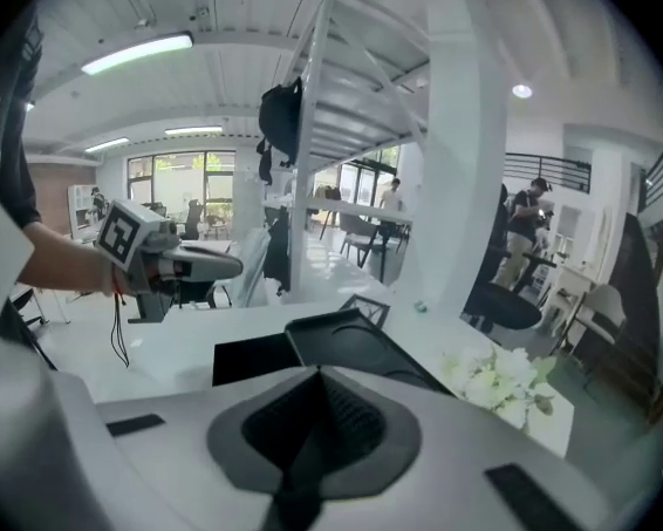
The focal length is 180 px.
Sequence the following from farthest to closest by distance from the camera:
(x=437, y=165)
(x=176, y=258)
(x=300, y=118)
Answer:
(x=437, y=165)
(x=300, y=118)
(x=176, y=258)

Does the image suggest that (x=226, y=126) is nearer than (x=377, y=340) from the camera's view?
No

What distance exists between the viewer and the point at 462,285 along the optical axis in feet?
1.88

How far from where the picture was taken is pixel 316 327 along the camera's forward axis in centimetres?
26.4

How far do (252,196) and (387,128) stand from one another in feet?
14.48

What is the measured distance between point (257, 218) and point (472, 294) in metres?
4.82

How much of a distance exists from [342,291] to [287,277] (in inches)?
16.53

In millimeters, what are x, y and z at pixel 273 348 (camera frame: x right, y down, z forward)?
(-90, 128, 245)

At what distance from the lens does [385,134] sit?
2.659 feet

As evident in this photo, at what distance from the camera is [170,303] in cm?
18.9

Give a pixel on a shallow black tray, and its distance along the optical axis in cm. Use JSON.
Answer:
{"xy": [349, 344], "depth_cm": 23.8}

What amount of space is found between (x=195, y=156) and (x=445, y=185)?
18.170 feet

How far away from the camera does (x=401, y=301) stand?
1.745ft

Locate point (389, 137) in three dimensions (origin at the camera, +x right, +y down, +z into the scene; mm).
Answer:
(323, -709, 843)

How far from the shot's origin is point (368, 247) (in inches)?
60.39

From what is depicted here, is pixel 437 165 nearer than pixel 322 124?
Yes

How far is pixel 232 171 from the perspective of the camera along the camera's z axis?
3996mm

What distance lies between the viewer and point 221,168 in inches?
152.21
